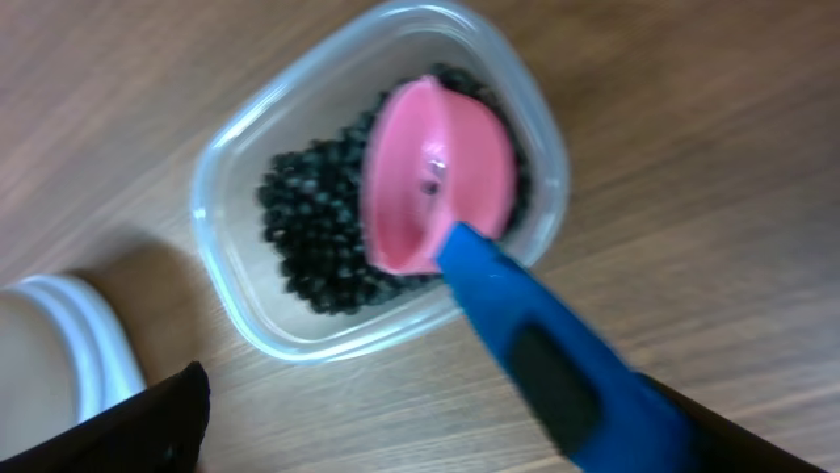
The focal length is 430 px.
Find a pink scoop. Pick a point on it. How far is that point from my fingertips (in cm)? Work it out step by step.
Where the fingertips would meet: pixel (414, 392), depth ≈ 9.5 cm
Pink scoop: pixel (462, 171), depth ≈ 16.7 cm
Forward = object depth - fingertip depth = 16.7 - 9.5 = 7.2 cm
Right of the fingertips ≈ 1.9 cm
Down from the fingertips ≈ -6.0 cm
Straight-line distance = √(forward² + right² + down²) = √(7.2² + 1.9² + (-6.0)²) = 9.6 cm
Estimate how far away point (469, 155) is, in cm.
16.8
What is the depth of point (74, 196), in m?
0.35
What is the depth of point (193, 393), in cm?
8.9
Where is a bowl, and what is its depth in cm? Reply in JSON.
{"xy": [410, 34], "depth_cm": 16.5}
